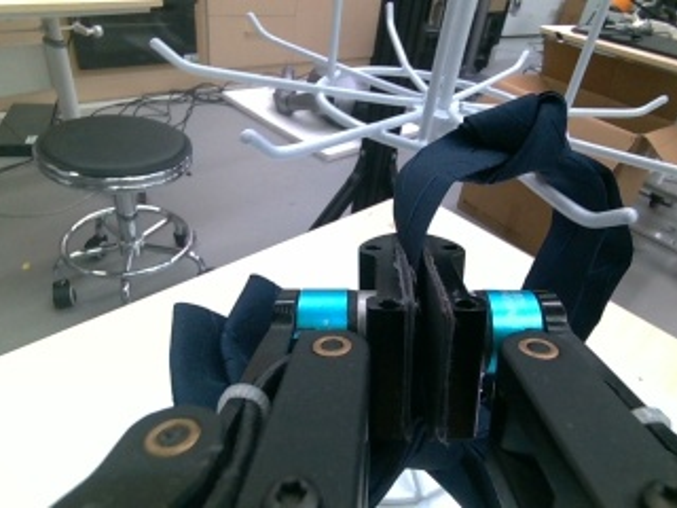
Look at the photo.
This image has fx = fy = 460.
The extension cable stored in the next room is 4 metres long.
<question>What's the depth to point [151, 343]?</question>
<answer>Depth: 35.2 cm.</answer>
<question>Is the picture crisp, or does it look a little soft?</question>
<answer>It looks a little soft and grainy, though the main objects are still easy to make out.</answer>
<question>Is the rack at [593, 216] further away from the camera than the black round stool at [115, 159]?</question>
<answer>No</answer>
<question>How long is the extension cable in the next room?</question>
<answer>The extension cable in the next room is 4 metres long.</answer>
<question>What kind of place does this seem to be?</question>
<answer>A lab or workshop</answer>
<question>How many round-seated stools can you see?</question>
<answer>Just one</answer>
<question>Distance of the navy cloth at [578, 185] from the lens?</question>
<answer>The camera is 11.8 cm from the navy cloth at [578, 185].</answer>
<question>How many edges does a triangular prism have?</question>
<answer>Nine edges</answer>
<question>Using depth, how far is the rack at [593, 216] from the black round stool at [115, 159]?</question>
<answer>Roughly 103.5 cm in a straight line.</answer>
